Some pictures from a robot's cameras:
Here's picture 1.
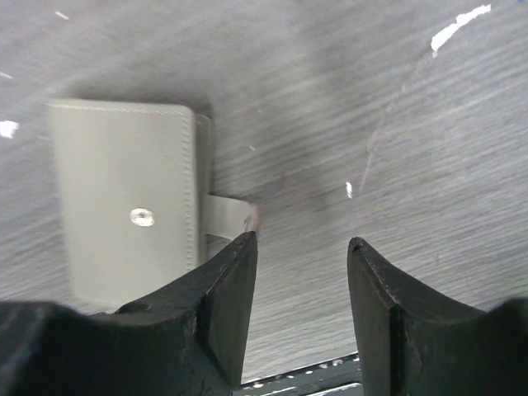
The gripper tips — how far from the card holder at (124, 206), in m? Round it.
0.09
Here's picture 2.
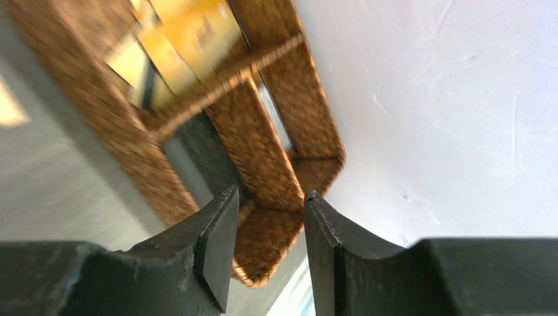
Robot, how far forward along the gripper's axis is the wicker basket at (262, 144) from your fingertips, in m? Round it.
0.10
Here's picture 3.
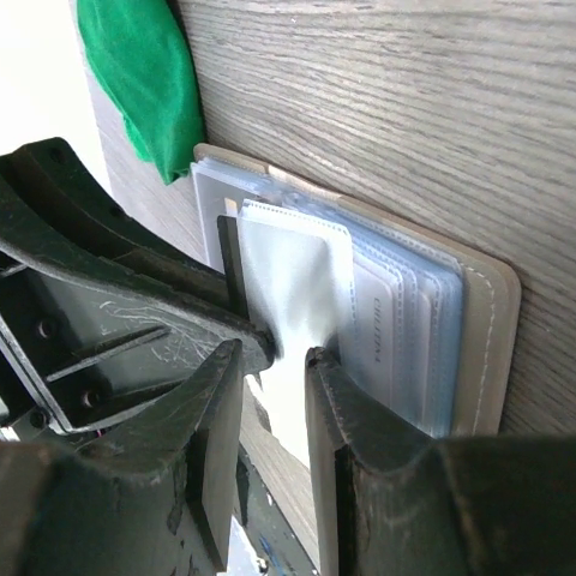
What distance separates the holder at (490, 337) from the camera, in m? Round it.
0.10
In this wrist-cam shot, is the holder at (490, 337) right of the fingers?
Yes
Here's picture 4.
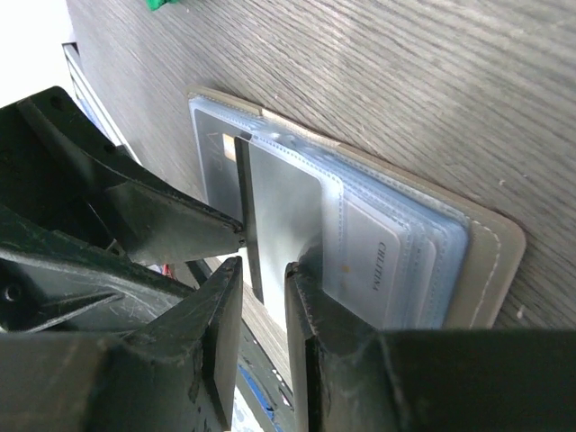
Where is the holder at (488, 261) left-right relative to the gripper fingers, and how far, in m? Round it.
right 0.05
